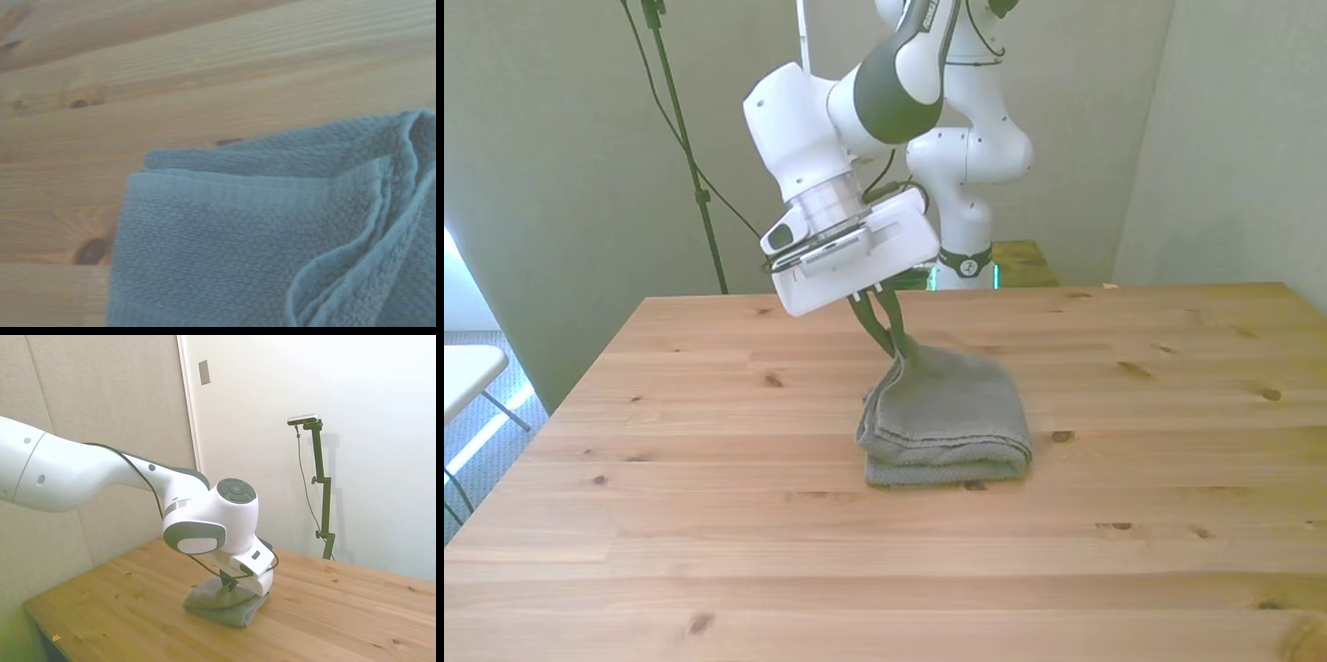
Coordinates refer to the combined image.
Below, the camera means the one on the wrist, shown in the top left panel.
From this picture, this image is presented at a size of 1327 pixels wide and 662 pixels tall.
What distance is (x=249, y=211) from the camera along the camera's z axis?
24.4cm

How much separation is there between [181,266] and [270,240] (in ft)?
0.205

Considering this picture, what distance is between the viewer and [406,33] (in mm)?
272

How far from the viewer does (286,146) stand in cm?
26.7

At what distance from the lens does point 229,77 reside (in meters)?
0.316

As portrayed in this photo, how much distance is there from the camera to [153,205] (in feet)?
0.924

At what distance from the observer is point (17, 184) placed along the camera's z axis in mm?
367

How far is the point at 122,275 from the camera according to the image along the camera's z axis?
0.279 meters

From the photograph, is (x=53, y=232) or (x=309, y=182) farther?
(x=53, y=232)

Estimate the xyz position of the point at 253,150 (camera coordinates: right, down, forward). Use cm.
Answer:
(2.5, -1.0, 27.8)

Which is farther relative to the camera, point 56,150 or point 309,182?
point 56,150

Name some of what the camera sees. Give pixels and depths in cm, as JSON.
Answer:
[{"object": "towel", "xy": [258, 252], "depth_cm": 23.4}]

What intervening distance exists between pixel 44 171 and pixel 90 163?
4.7 cm

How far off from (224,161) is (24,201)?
0.611 feet

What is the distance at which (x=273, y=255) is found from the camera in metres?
0.231

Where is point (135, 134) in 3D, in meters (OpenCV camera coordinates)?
(-0.064, -0.024, 0.333)

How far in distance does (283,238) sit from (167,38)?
0.207 meters
